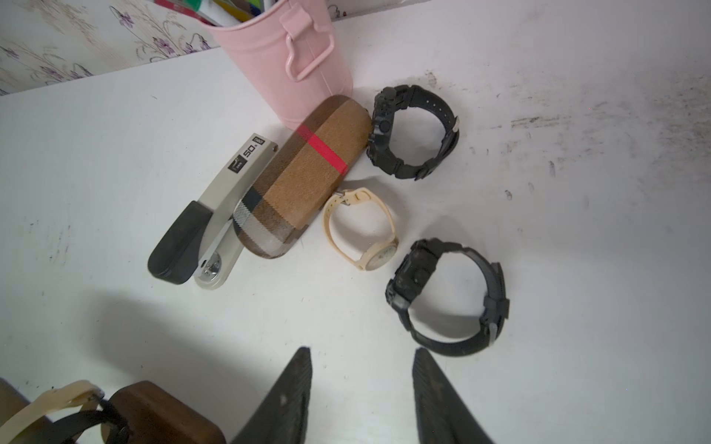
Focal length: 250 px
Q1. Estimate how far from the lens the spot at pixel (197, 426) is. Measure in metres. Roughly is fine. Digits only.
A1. 0.21

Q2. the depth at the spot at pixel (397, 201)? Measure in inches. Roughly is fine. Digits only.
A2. 9

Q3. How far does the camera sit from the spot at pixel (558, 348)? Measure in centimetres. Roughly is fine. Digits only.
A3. 18

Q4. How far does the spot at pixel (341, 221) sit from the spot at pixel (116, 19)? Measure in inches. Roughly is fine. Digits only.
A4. 16

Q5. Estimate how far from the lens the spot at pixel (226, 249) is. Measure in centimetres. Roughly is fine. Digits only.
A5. 25

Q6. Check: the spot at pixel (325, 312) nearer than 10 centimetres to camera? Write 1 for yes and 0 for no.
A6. 0

